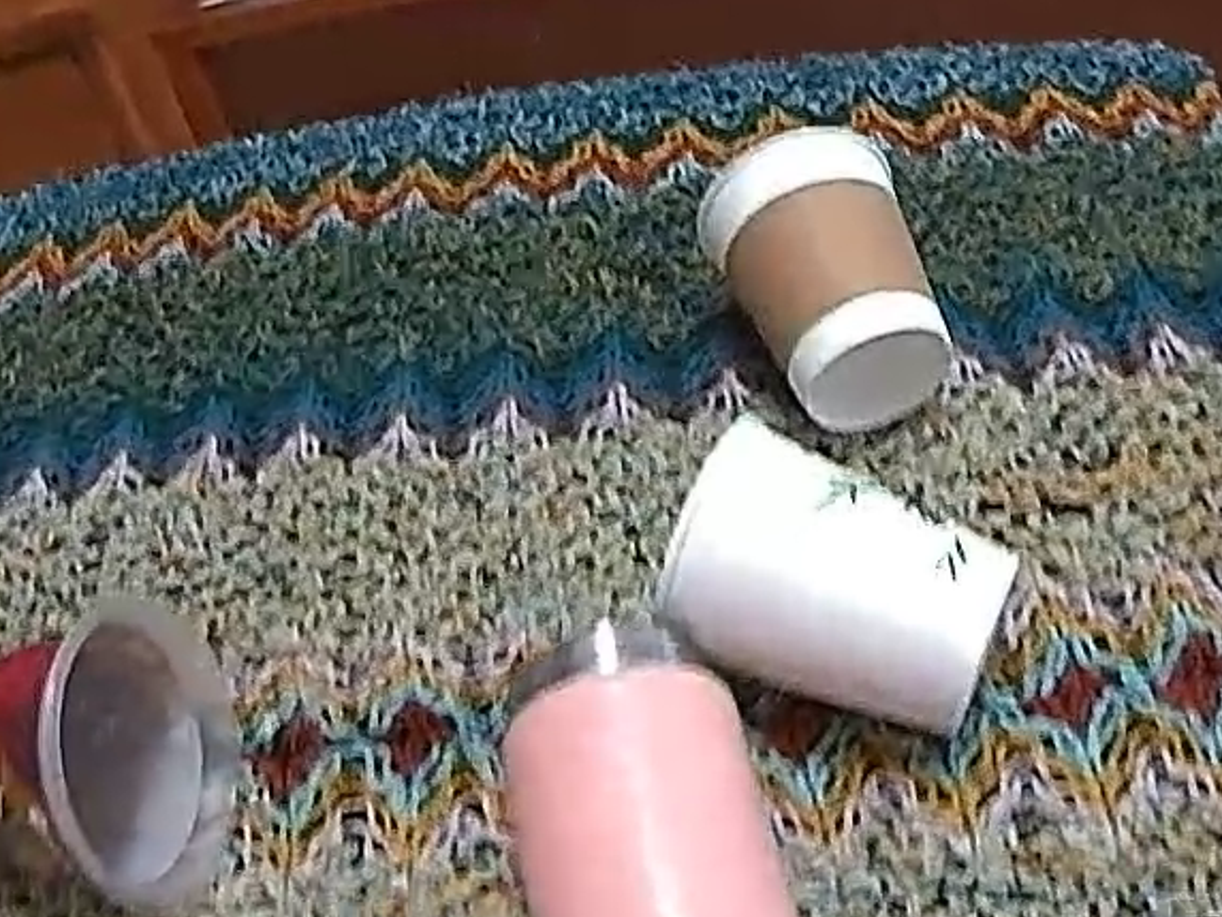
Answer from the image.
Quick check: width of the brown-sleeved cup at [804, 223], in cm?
Roughly 5.9 centimetres.
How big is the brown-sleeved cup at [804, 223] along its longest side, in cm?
That's around 10.3 centimetres.
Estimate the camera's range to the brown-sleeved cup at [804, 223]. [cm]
About 41.5 centimetres.
